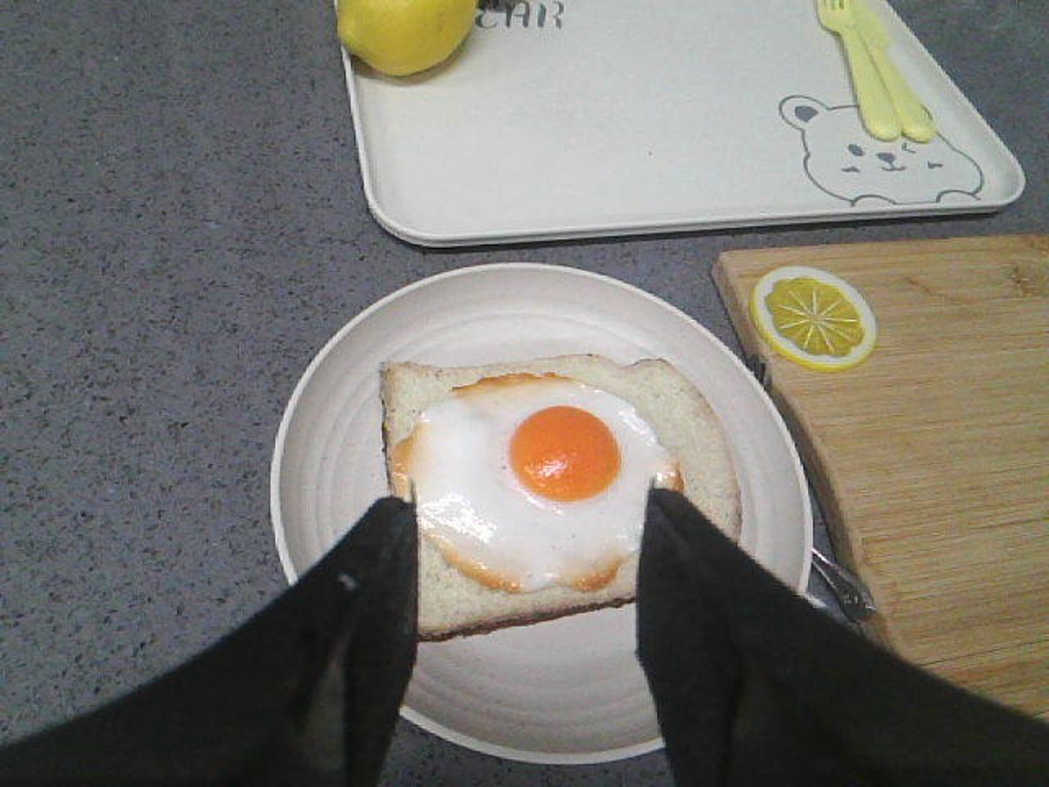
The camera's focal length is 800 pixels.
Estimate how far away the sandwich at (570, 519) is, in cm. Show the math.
Actual size ≈ 10.2 cm
Edge pixels: (538, 359), (588, 608)
Size in pixels = √((588 - 538)² + (608 - 359)²) = 254 px
Distance from the camera = focal length · actual size / size in pixels = 800 · 10.2 / 254 = 32.1 cm
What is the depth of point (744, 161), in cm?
45.2
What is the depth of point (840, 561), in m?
0.314
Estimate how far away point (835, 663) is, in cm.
7.3
